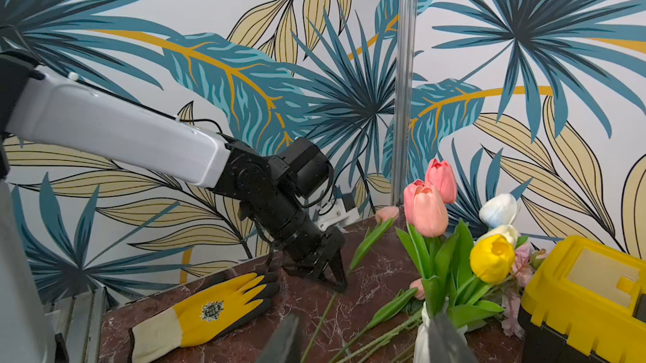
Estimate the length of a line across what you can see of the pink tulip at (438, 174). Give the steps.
True span ≈ 4.2 cm
Edges: (429, 163), (456, 195)
Span in the image = √((456 − 429)² + (195 − 163)²) = 42 px
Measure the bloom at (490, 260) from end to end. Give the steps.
True span ≈ 3.8 cm
Edges: (478, 276), (507, 239)
Span in the image = √((507 − 478)² + (276 − 239)²) = 47 px
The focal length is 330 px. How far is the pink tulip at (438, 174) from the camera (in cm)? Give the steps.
Distance = focal length × true span ÷ span in the image = 330 × 4.2 ÷ 42 = 33.0 cm
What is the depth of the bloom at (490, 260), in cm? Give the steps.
Distance = focal length × true span ÷ span in the image = 330 × 3.8 ÷ 47 = 26.7 cm
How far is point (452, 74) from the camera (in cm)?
78.6
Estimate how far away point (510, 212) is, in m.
0.348
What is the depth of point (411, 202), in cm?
31.8
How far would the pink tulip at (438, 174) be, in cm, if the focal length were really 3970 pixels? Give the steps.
Distance = focal length × true span ÷ span in the image = 3970 × 4.2 ÷ 42 = 397.0 cm
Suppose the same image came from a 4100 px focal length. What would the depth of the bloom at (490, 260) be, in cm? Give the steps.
Distance = focal length × true span ÷ span in the image = 4100 × 3.8 ÷ 47 = 331.5 cm
